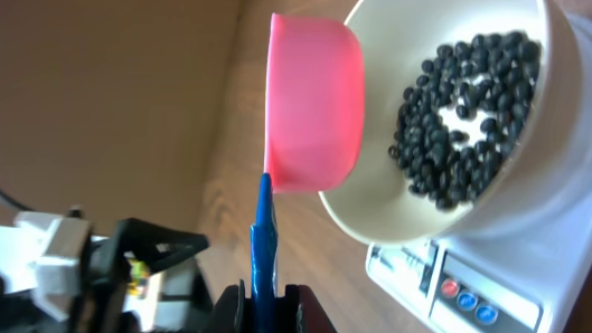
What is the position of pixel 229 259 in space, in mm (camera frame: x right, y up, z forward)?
(-133, -188, 719)

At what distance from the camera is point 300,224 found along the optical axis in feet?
1.593

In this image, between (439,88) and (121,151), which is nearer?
(439,88)

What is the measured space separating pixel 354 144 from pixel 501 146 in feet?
0.400

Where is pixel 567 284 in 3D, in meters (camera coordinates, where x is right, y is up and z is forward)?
(0.139, -0.061, 0.194)

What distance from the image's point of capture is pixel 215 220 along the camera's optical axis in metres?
0.841

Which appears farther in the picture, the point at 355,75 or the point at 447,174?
the point at 447,174

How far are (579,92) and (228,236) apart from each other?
64.8cm

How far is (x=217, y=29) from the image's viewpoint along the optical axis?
2.898ft

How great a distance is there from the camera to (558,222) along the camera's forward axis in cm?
20.0

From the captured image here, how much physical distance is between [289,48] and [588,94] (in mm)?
151

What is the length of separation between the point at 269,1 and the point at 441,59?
0.537 m

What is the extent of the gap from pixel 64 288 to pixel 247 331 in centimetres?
21.9

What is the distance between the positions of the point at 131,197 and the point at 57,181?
0.178 m

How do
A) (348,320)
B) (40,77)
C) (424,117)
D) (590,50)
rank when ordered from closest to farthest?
1. (590,50)
2. (424,117)
3. (348,320)
4. (40,77)

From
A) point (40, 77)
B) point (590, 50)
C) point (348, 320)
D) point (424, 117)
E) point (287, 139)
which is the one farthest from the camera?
point (40, 77)

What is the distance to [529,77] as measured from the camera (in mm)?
203

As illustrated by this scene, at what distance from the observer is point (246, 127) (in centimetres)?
72.8

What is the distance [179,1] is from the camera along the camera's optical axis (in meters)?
0.838

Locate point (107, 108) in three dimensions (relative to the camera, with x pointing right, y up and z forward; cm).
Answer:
(-45.8, 14.0, 85.1)

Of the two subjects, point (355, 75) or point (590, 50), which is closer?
point (355, 75)

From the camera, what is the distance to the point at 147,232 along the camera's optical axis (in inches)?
12.49

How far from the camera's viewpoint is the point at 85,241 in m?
0.248
